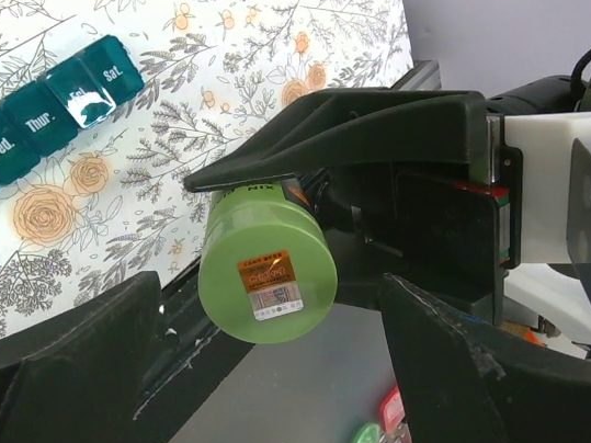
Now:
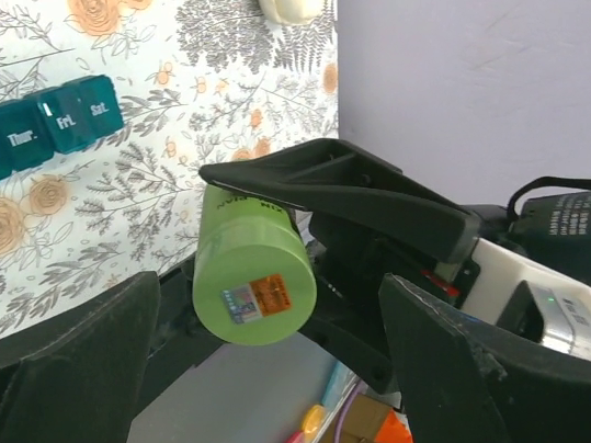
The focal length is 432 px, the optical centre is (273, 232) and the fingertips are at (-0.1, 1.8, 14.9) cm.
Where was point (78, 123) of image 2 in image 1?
[94, 93]
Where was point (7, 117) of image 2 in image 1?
[19, 105]
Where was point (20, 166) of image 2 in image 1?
[47, 150]
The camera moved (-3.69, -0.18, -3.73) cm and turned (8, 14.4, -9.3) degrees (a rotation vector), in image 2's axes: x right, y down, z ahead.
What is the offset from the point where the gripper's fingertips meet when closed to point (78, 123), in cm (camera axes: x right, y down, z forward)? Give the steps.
Same point in image 1: (94, 93)
Lens distortion: small
Without the rotation = (94, 93) rotated by (-8, -14.4, 9.3) degrees = (-15, 104)
Disparity in x = -15 - 78 = -93 px
Pixels from centre = -15 - 273 = -288 px
Depth = (focal length · move right - pixels from centre · move ahead) / disparity = (432 · (-3.69) - (-288) · (-3.73)) / (-93) = (-1594.08 - 1074.24) / (-93) = -2668.32 / (-93) = 28.7 cm
Right of the camera = (x - centre x) · depth / focal length = (78 - 273) · 28.7 / 432 = -13.0 cm
Down from the camera = (y - centre y) · depth / focal length = (123 - 232) · 28.7 / 432 = -7.2 cm
From the fingertips = (right, down, depth) - fingertips = (-13.0, -7.2, 28.7) - (-0.1, 1.8, 14.9) = (-12.9, -9.0, 13.8) cm
Between the fingers? no
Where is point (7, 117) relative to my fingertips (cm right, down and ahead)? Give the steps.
Same point in image 1: (19, 105)
Lens distortion: small
Without the rotation = (19, 105) rotated by (-8, -14.4, 9.3) degrees = (-115, 95)
Disparity in x = -115 - 7 = -122 px
Pixels from centre = -115 - 273 = -388 px
Depth = (focal length · move right - pixels from centre · move ahead) / disparity = (432 · (-3.69) - (-388) · (-3.73)) / (-122) = (-1594.08 - 1447.24) / (-122) = -3041.32 / (-122) = 24.9 cm
Right of the camera ≈ -15.6 cm
Down from the camera ≈ -6.7 cm
From the fingertips = (right, down, depth) - fingertips = (-15.6, -6.7, 24.9) - (-0.1, 1.8, 14.9) = (-15.5, -8.5, 10.0) cm
Between the fingers? no
